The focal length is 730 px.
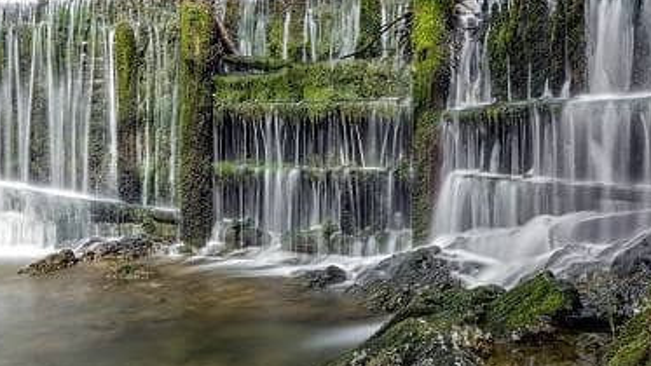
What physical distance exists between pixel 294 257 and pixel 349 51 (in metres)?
3.29

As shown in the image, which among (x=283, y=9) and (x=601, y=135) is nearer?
(x=601, y=135)

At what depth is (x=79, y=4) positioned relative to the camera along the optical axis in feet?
40.0

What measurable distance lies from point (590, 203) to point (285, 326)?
4.11 meters

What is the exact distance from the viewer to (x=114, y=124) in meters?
12.0

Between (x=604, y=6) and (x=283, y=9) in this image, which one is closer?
(x=604, y=6)

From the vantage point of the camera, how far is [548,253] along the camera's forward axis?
8.52m

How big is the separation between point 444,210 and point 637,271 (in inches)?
158

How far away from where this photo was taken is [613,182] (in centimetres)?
875

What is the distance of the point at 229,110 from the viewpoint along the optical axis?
449 inches

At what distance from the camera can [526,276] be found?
7933 mm

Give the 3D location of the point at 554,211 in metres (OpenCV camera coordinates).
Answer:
(2.78, 0.35, 9.17)

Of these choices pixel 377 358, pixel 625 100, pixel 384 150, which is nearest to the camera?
pixel 377 358

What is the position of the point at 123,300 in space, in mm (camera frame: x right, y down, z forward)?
(-2298, 1335, 8182)

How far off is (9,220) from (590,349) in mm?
9773

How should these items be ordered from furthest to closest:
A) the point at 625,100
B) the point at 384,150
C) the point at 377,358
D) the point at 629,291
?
1. the point at 384,150
2. the point at 625,100
3. the point at 629,291
4. the point at 377,358

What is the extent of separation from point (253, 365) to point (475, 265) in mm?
3594

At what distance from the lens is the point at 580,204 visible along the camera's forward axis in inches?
354

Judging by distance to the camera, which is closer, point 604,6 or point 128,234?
point 604,6

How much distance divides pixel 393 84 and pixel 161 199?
4119 millimetres

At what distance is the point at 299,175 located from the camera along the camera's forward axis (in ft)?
35.8

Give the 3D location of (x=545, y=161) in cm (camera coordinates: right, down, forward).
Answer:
(275, -27, 942)

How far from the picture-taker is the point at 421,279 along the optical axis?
7.99 meters
